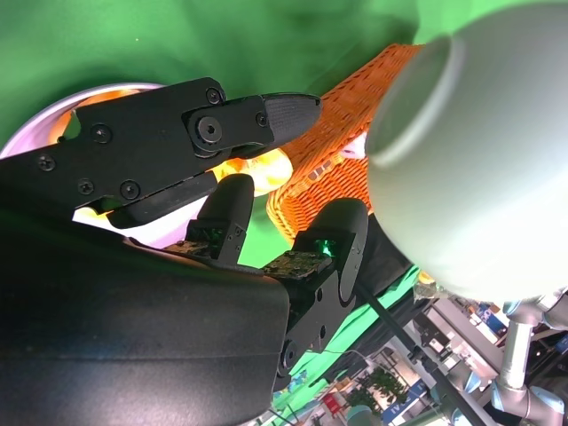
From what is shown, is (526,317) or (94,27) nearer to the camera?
(94,27)

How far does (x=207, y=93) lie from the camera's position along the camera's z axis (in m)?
0.084

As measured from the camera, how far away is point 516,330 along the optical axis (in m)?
1.334

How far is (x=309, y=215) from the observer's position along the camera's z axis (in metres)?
0.476

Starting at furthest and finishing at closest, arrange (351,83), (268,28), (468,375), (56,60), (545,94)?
(468,375), (351,83), (268,28), (56,60), (545,94)

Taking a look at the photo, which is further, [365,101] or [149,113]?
[365,101]

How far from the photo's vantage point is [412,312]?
1.193 m

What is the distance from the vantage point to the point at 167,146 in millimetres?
77

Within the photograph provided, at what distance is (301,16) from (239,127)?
0.910 ft

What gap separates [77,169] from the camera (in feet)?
0.211

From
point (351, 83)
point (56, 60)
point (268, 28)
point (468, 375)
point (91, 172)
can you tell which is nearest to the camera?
point (91, 172)

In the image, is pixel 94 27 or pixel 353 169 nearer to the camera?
pixel 94 27

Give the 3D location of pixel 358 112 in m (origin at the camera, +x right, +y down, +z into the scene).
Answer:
(0.068, -0.099, 0.339)

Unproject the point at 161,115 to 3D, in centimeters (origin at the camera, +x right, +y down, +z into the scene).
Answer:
(-2.8, -2.1, 7.6)

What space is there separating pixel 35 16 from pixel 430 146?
0.249 m

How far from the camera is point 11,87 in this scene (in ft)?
0.720

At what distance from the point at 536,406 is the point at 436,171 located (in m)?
1.624

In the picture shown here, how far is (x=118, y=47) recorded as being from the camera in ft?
0.798

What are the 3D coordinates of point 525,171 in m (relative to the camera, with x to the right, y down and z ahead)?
(0.120, -0.021, 0.173)

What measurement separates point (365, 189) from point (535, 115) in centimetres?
31.5

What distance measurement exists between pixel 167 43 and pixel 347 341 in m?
0.978

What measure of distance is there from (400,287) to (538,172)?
856mm

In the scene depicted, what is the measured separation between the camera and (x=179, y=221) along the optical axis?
0.367 metres
